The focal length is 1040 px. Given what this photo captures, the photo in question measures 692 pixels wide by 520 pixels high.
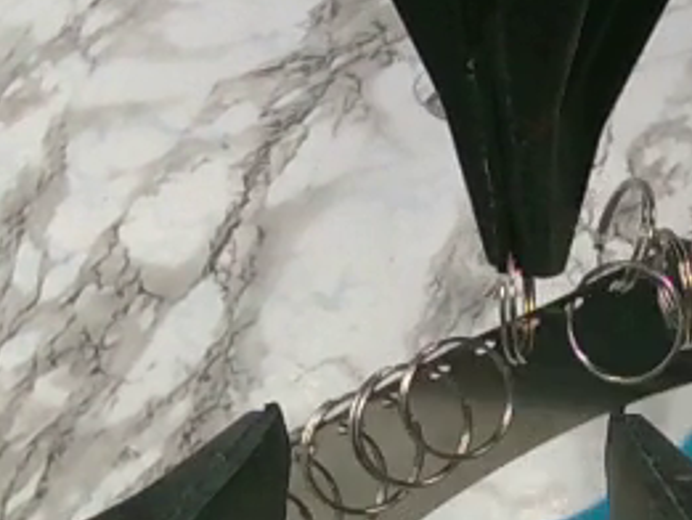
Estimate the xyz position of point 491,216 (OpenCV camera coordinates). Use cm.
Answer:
(2.5, -0.7, 17.6)

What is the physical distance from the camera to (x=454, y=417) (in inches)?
7.38

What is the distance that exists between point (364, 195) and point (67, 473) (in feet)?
0.572

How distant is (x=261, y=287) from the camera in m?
0.447

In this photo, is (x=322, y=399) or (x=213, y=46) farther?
(x=213, y=46)

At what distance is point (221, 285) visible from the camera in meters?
0.449

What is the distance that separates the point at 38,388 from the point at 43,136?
146 millimetres

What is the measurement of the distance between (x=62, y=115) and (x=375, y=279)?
0.616ft

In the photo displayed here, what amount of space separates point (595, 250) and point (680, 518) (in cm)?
35.4

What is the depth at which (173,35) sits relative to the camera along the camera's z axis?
0.561m

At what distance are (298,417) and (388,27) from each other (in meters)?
0.239

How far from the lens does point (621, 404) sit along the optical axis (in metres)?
0.189

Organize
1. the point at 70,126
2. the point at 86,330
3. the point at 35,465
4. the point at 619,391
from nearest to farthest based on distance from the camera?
the point at 619,391
the point at 35,465
the point at 86,330
the point at 70,126

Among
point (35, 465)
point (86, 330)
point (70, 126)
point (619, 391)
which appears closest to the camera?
point (619, 391)

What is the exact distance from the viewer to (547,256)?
0.589 feet

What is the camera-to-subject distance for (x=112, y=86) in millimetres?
539

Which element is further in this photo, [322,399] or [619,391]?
[322,399]

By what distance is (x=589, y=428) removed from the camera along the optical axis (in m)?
0.386

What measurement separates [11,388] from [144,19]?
0.231 metres

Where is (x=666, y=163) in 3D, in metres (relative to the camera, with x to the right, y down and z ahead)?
(0.150, -0.045, 0.473)

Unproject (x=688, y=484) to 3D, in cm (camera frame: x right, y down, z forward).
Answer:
(3.7, 2.4, 10.9)

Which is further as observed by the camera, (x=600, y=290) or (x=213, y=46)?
(x=213, y=46)

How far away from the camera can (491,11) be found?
0.150 meters
